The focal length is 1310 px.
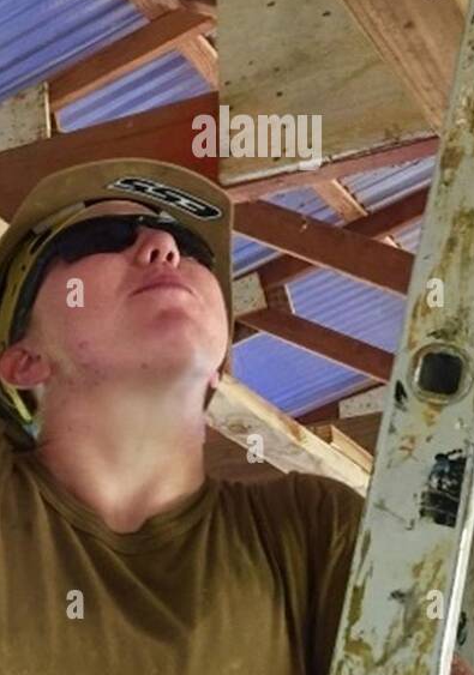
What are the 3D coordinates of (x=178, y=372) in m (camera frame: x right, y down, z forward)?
(-0.07, 0.04, 1.60)

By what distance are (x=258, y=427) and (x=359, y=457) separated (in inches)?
26.5

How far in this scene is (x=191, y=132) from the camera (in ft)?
9.66

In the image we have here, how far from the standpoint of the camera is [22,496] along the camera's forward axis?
58.7 inches

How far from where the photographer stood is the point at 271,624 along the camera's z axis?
1452 mm

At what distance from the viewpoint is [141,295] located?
1637 mm

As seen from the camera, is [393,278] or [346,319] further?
[346,319]

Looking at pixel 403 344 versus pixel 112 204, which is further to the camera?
pixel 112 204

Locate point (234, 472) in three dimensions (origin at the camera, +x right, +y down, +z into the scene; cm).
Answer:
(-1, 43, 431)

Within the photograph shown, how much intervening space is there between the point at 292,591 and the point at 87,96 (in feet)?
12.8

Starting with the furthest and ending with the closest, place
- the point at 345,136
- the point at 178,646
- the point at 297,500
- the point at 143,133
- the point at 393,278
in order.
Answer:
the point at 393,278, the point at 143,133, the point at 345,136, the point at 297,500, the point at 178,646

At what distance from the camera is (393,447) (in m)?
1.03

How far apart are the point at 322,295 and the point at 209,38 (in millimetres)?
2540

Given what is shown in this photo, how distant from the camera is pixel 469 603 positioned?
1.57 m

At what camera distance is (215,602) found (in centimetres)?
144

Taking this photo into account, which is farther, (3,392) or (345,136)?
(345,136)

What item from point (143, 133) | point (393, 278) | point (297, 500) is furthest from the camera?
point (393, 278)

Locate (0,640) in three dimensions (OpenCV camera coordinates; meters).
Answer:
(-0.23, 0.30, 1.34)

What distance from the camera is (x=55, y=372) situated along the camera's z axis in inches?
64.7

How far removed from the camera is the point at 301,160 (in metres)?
2.63

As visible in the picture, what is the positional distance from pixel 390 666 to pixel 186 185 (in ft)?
3.41

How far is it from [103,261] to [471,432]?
782 millimetres

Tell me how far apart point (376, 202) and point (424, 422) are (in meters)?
5.50
